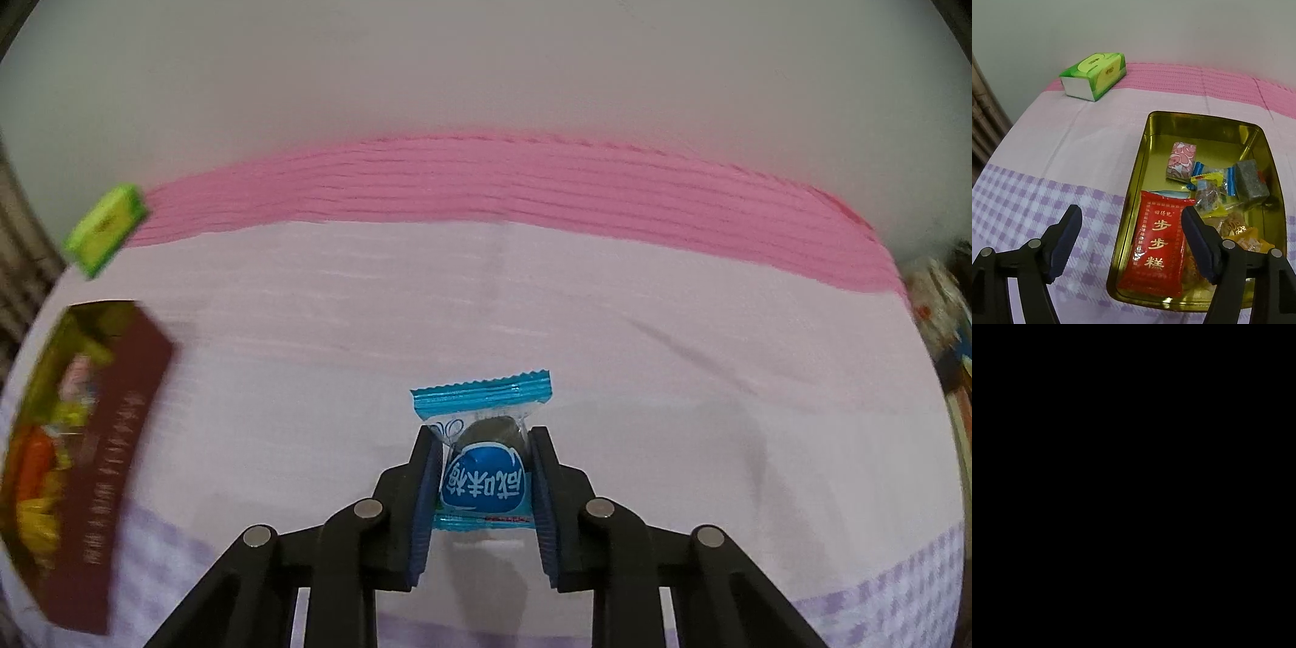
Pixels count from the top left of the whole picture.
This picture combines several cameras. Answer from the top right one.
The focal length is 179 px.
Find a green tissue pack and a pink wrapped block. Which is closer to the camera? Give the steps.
Green tissue pack: pixel (1094, 75), depth ≈ 32.4 cm
Pink wrapped block: pixel (1181, 157), depth ≈ 22.1 cm
Comparison: 22.1 < 32.4
Answer: pink wrapped block
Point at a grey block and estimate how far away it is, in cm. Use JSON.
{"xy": [1251, 180], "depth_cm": 18.6}
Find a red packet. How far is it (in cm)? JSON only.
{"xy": [1156, 246], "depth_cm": 15.7}
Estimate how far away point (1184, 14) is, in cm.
31.5
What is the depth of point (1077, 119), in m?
0.331
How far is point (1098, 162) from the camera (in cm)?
26.0
